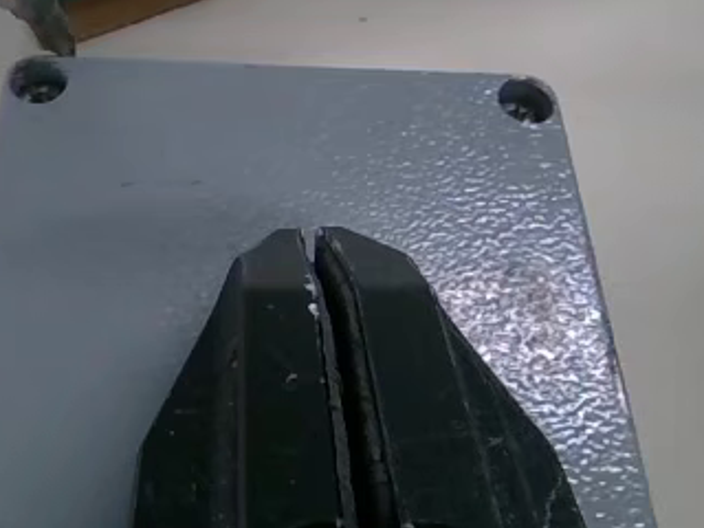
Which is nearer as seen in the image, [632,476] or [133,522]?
[133,522]

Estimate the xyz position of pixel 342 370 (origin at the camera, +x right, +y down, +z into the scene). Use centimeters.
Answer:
(-0.1, 0.9, 7.9)

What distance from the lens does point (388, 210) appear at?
4.14 inches

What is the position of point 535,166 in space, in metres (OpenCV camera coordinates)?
(0.023, -0.012, 0.113)

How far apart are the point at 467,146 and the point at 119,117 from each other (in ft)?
0.144

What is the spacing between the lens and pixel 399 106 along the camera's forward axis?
0.113 meters

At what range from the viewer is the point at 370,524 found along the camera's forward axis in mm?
63

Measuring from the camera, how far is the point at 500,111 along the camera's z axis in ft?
0.380

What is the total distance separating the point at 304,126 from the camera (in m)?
0.109

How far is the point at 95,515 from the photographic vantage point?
0.081 metres

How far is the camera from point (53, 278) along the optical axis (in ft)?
0.308

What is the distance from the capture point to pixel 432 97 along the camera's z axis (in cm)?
11.4

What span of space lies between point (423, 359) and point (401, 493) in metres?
0.016

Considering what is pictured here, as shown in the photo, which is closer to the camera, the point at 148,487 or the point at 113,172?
the point at 148,487

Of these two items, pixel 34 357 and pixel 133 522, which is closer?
pixel 133 522

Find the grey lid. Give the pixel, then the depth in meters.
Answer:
(271, 181), 0.104 meters
